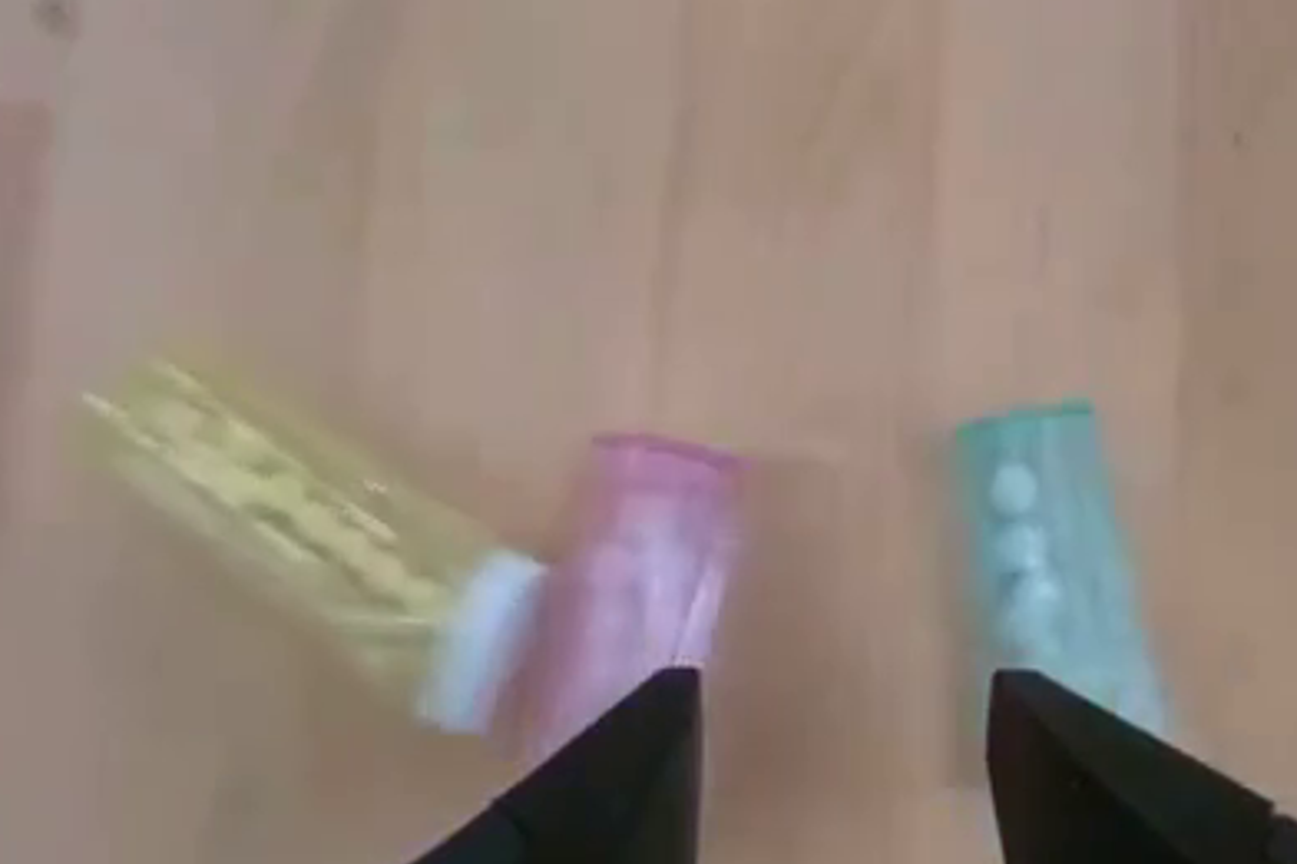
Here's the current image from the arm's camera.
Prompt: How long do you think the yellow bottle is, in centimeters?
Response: about 7 centimetres

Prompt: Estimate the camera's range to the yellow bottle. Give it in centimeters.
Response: about 16 centimetres

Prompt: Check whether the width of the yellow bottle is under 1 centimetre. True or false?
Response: false

